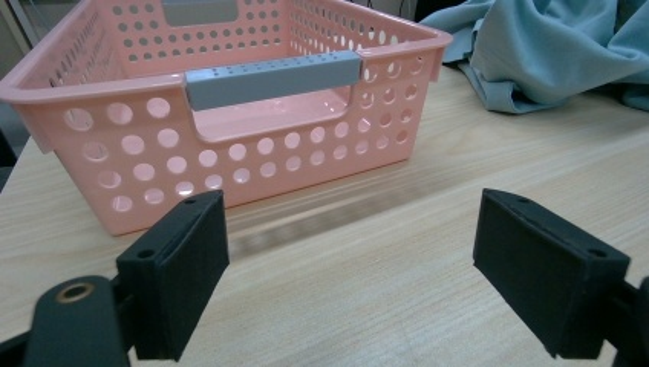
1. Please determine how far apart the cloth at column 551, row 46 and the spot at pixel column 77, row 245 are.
0.347 metres
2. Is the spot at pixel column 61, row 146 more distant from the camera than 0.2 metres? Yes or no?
No
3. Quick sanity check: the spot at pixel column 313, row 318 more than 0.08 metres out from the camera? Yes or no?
Yes
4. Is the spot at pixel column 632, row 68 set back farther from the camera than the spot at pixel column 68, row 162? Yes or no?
Yes
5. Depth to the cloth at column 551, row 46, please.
0.255 metres
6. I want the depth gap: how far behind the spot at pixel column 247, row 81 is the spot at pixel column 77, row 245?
0.036 metres
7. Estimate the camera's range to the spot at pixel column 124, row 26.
0.345 metres
